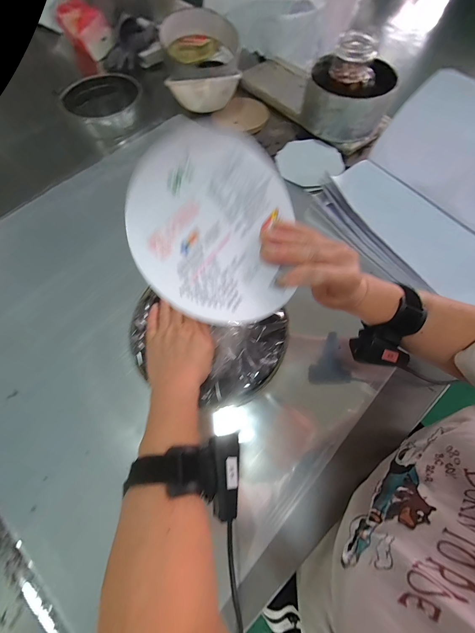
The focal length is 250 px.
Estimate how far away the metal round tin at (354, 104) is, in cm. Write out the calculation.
Endpoints: (302, 100), (392, 100)
Actual size ≈ 19.7 cm
Size in pixels = 392 − 302 = 90 px
Depth = focal length × actual size ÷ size in pixels = 250 × 19.7 ÷ 90 = 54.7 cm
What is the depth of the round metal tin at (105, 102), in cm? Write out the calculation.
Endpoints: (59, 101), (140, 101)
Actual size ≈ 20.6 cm
Size in pixels = 140 − 59 = 81 px
Depth = focal length × actual size ÷ size in pixels = 250 × 20.6 ÷ 81 = 63.6 cm
